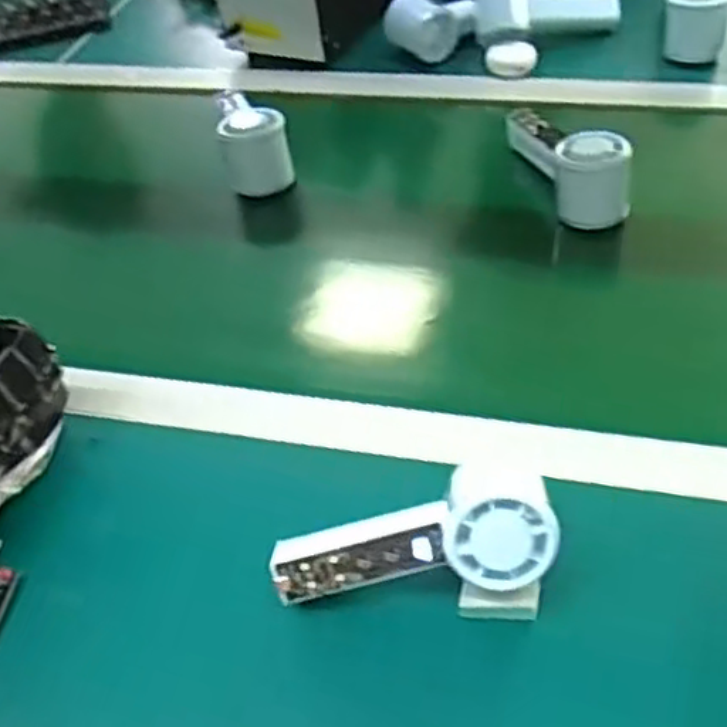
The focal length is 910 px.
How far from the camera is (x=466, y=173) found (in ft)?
4.116

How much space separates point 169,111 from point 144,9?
24.81 inches

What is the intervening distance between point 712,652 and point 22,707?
1.199 feet

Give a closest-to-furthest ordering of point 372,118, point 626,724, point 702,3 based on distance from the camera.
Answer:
point 626,724 → point 702,3 → point 372,118

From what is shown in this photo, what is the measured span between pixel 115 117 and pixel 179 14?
0.696 meters

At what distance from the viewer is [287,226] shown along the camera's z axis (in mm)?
840

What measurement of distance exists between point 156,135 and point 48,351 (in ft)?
4.071

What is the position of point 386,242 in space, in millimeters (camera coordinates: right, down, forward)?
(33, -168, 1251)

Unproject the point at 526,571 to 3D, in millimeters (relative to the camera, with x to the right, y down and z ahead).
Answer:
(84, 107, 460)

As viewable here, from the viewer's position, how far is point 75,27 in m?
1.087

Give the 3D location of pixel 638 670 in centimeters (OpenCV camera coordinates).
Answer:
(14.7, 16.5, 47.6)

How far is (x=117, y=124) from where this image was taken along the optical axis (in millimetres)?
1762

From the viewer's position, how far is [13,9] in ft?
3.642

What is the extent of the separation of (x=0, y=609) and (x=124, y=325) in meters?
1.358

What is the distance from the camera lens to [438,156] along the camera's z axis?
1172mm

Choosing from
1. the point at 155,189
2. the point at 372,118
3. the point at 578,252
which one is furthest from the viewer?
the point at 155,189

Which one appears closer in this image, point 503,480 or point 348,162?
point 503,480

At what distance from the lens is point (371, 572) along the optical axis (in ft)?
1.599

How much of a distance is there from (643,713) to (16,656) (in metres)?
0.342

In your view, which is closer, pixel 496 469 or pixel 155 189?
pixel 496 469

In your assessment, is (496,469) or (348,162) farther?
(348,162)

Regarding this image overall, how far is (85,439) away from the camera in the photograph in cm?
62.9

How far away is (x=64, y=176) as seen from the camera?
5.924ft
